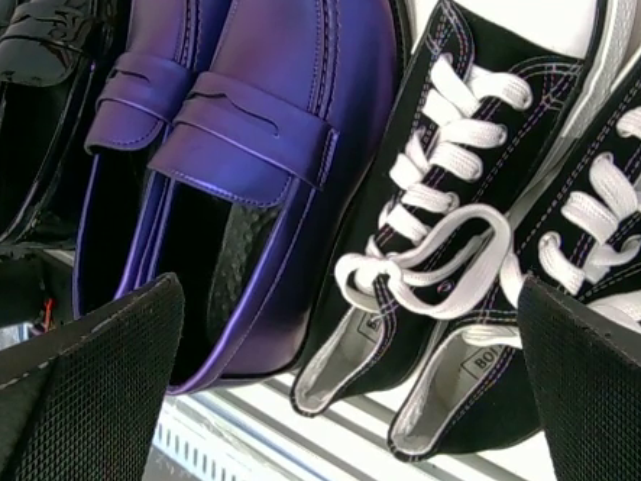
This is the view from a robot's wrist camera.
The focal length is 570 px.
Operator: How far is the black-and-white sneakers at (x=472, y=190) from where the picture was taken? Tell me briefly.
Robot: It's 8.9in away.
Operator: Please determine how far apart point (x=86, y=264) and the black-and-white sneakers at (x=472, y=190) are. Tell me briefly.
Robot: Around 9.6in, point to point.
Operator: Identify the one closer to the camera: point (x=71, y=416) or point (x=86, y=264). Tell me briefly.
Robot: point (x=71, y=416)
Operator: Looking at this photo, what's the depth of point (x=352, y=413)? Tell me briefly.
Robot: Somewhere near 14.1in.
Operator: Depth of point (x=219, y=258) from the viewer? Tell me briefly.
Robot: 13.6in from the camera.
